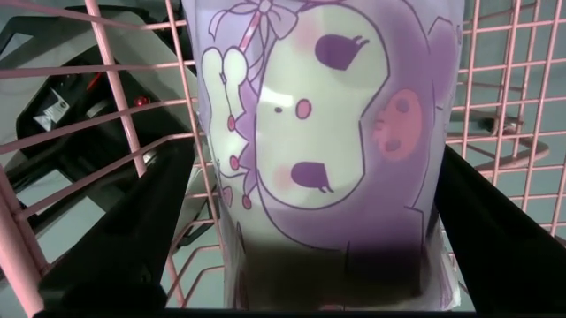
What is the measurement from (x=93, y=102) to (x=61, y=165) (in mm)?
179

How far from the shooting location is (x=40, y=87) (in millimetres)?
610

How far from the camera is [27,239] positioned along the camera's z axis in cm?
9.1

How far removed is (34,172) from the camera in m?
0.681

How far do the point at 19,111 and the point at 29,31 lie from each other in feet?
0.554

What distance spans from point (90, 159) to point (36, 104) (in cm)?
16.0

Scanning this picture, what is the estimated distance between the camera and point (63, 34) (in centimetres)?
57.4

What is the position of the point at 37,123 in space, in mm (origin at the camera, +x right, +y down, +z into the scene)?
(-542, -85, 676)

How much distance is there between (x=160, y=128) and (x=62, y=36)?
0.249 m

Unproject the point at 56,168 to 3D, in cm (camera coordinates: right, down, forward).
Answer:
(-51.6, 1.8, 69.7)

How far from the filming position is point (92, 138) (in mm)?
654

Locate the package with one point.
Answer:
[327,132]

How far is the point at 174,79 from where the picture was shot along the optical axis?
22.45 inches

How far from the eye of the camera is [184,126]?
1.964ft

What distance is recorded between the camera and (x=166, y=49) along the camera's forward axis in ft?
1.813
